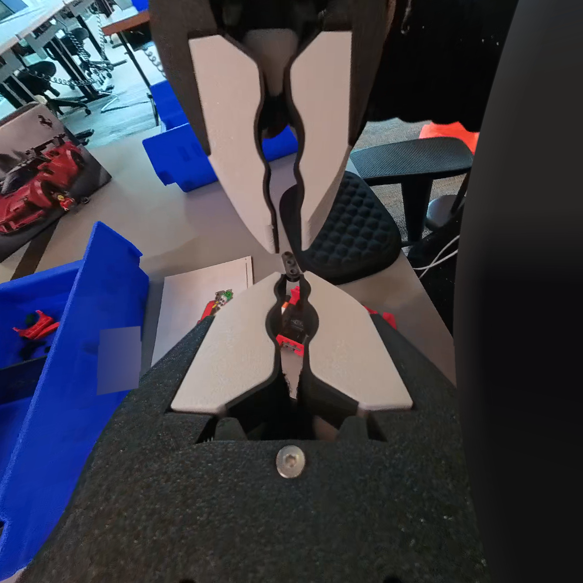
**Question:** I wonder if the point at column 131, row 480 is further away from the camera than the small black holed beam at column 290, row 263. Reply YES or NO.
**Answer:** NO

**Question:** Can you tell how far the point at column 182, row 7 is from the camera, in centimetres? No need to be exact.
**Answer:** ~9 cm

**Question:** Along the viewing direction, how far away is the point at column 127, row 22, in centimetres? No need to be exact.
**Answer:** ~118 cm

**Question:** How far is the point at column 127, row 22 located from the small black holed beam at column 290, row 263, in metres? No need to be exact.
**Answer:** ~1.83 m

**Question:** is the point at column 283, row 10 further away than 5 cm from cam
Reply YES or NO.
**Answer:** YES

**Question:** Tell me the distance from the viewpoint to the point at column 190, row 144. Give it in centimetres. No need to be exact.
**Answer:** ~38 cm

